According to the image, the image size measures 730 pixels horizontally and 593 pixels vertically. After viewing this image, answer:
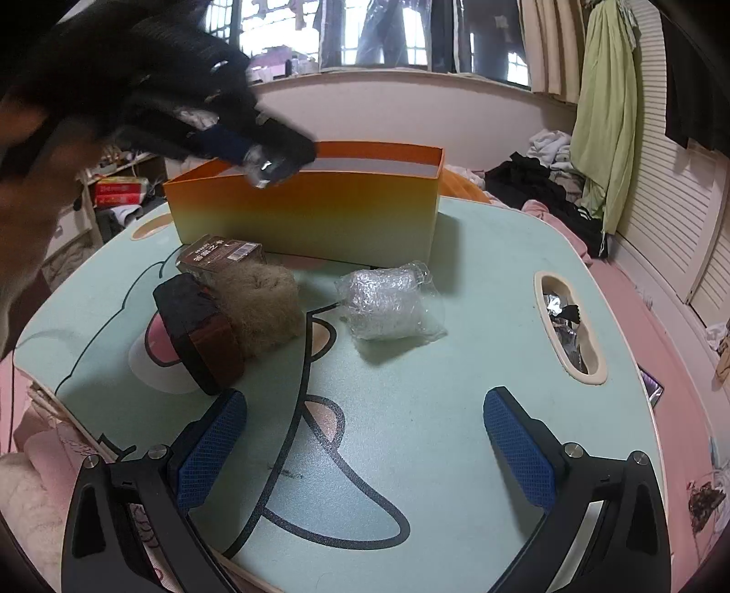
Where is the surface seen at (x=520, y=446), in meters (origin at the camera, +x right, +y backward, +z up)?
(0.049, -0.071, -0.043)

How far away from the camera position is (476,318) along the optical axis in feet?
0.508

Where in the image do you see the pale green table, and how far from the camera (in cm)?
(456, 365), 13.0 cm

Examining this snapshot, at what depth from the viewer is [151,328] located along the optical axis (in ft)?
0.486

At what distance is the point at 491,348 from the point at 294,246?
0.464 ft

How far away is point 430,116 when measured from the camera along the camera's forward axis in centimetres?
113.3

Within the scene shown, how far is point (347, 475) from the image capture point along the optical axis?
9.1 cm

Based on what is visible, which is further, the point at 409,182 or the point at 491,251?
the point at 491,251

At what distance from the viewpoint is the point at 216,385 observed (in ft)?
0.360

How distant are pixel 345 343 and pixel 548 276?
16.4 cm

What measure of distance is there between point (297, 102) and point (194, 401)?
1.643 m

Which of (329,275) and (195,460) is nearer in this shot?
(195,460)

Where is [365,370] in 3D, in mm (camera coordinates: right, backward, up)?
(0, -129, -28)

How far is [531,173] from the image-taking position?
0.959 metres

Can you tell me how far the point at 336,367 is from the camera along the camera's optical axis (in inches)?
5.13

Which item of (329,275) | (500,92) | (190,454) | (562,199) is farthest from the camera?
(500,92)

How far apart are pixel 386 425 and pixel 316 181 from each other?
0.441 feet

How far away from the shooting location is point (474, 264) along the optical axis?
0.647ft
